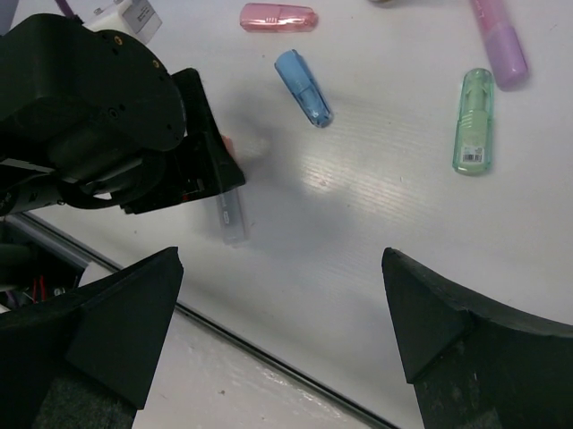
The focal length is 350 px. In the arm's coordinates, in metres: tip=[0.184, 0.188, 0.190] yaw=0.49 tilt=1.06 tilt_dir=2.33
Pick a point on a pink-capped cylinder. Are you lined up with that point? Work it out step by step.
Pink-capped cylinder: at (260, 17)
Spot straight below the gripper: (373, 258)
Offset right in the image ≈ -0.108 m
Offset up in the image ≈ 0.250 m
Image right, in the arm's axes = (cos(yaw), sin(yaw)) = (cos(0.49), sin(0.49)) = (0.882, 0.471)
Image up, in the arm's axes = (-sin(yaw), cos(yaw)) = (-0.471, 0.882)
Move = offset right * image right + offset up * image up = -0.108 * (0.882, 0.471) + 0.250 * (-0.471, 0.882) = (-0.213, 0.170) m
New position = tip + move = (0.184, 0.188) + (-0.213, 0.170) = (-0.029, 0.358) m
Length of the move = sqrt((-0.213)^2 + 0.170^2) = 0.273 m
Lined up (within 0.02 m)? 0.273 >= 0.02, so no
